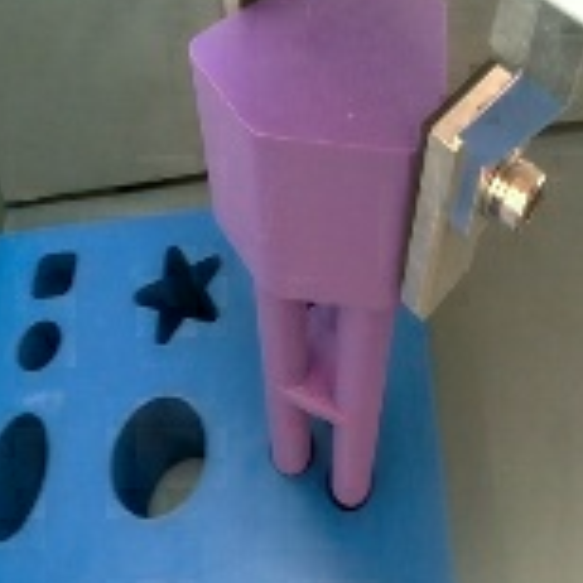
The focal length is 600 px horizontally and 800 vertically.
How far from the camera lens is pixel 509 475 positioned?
11.14 inches

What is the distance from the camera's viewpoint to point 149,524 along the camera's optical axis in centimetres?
24.4

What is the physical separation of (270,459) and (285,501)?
0.016 meters

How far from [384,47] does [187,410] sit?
0.176 metres

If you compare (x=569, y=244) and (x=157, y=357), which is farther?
(x=569, y=244)

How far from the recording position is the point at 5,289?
31.4 cm

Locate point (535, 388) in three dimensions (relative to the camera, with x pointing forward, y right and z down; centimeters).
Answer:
(30.2, 12.6, 3.8)

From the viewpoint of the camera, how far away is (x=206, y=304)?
1.031 feet

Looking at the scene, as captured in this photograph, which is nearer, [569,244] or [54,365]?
[54,365]

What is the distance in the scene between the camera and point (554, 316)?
12.56 inches

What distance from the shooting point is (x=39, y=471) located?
29.8 centimetres

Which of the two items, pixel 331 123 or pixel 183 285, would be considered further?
pixel 183 285

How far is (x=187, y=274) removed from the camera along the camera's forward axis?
12.31 inches

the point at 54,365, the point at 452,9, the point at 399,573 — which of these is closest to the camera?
the point at 399,573

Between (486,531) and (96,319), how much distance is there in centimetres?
20.3

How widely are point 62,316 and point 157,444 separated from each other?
0.069 meters

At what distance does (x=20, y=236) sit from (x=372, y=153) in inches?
10.54

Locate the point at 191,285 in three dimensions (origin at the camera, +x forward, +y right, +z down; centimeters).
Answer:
(31.6, -5.3, -0.2)

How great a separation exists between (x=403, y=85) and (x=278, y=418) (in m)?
0.113

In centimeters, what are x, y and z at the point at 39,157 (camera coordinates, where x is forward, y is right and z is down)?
(40.3, -16.9, -6.8)

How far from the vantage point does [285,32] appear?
137mm

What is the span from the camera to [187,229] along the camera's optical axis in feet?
1.035

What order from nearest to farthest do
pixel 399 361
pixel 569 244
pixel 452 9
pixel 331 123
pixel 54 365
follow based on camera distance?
pixel 331 123
pixel 399 361
pixel 54 365
pixel 569 244
pixel 452 9
